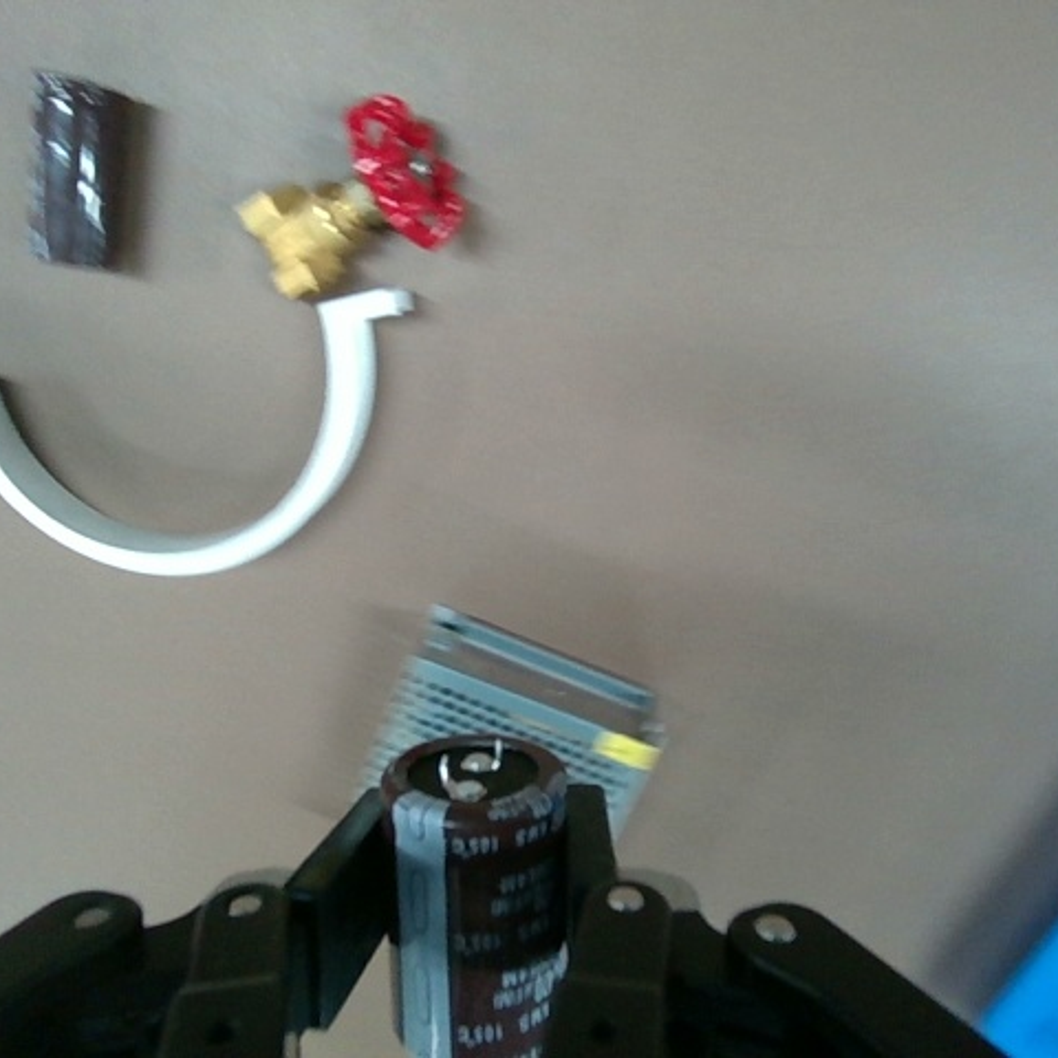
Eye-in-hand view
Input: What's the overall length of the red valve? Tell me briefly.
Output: The actual length of the red valve is close to 4.9 centimetres.
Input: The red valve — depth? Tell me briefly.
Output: The camera is separated from the red valve by 27.2 centimetres.
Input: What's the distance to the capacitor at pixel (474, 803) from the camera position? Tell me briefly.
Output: From where the picture was taken, the capacitor at pixel (474, 803) is about 12.8 centimetres away.
